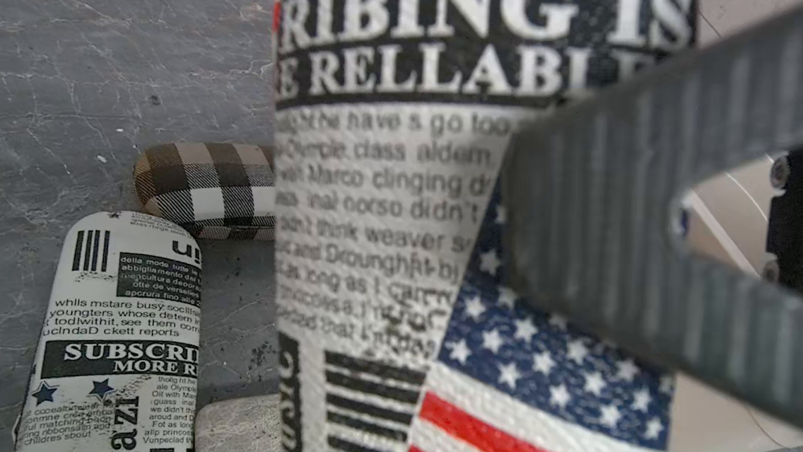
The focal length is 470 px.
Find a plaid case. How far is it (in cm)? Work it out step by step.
Position in the image: (209, 187)
Edge pixels: (203, 237), (204, 143)
Apparent span = √((204 − 203)² + (237 − 143)²) = 94 px
Actual span ≈ 5.6 cm
Distance from the camera = focal length × actual span ÷ apparent span = 470 × 5.6 ÷ 94 = 28.0 cm
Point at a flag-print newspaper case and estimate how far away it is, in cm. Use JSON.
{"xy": [474, 320], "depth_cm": 5.7}
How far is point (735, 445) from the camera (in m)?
0.299
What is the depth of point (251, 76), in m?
0.393
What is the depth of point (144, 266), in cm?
23.5
